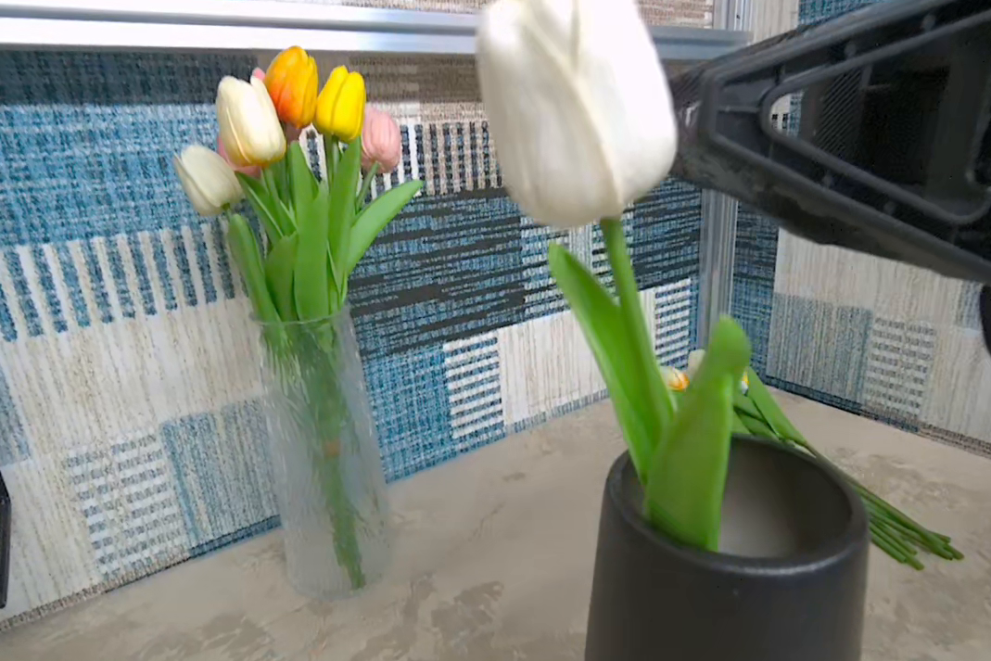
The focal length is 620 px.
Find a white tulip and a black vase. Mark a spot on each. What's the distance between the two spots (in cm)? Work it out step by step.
White tulip: at (573, 81), depth ≈ 10.8 cm
Black vase: at (721, 660), depth ≈ 15.5 cm
Difference across the image ≈ 12.0 cm
Depth difference = 15.5 - 10.8 = 4.7 cm
Distance = sqrt(difference across the image^2 + depth difference^2) = sqrt(12.0^2 + 4.7^2) = 12.9 cm
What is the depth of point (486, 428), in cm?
72.4
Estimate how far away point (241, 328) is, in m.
0.543
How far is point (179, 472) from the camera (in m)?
0.537
